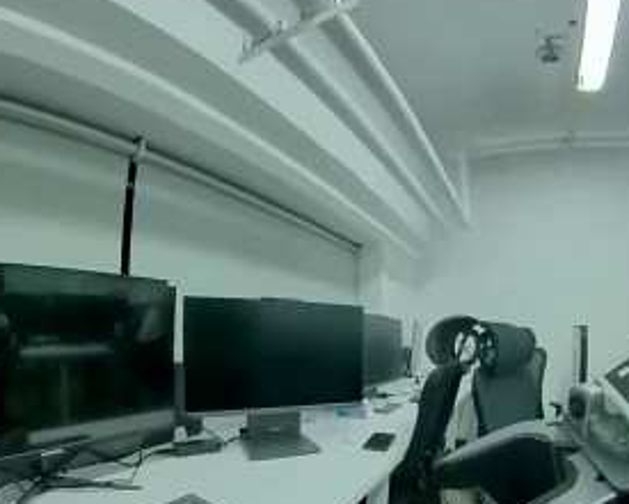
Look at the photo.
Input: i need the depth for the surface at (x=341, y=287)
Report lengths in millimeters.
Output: 2416 millimeters
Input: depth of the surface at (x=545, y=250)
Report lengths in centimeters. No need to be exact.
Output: 269 centimeters
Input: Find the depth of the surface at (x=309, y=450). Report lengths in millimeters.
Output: 860 millimeters
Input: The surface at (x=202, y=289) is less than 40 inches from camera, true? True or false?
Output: false
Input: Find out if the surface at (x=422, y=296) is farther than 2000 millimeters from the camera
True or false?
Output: true
